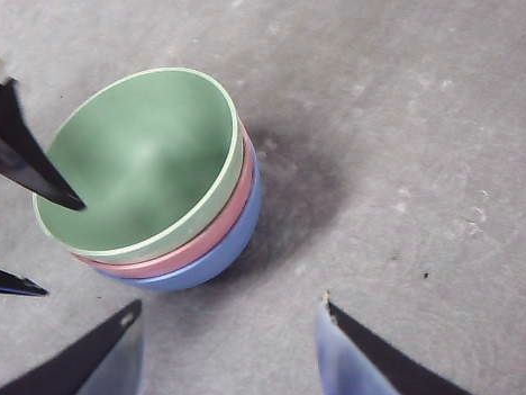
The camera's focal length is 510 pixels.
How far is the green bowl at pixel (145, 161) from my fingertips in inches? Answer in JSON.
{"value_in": 11.5}
